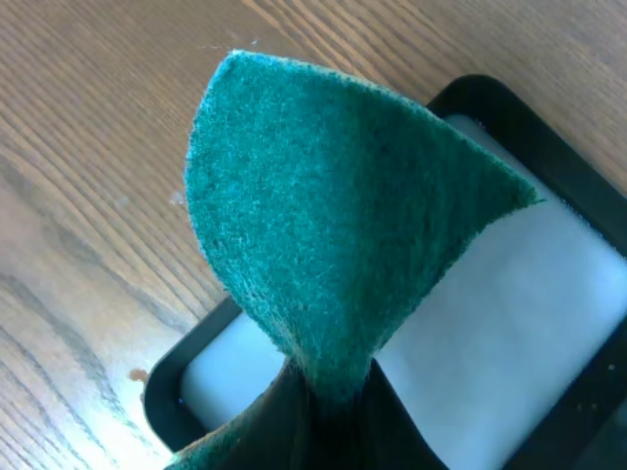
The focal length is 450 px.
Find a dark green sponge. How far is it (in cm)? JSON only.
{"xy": [346, 193], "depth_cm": 8.0}
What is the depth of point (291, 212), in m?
0.081
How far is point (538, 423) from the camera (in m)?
0.259
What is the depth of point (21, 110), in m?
0.281
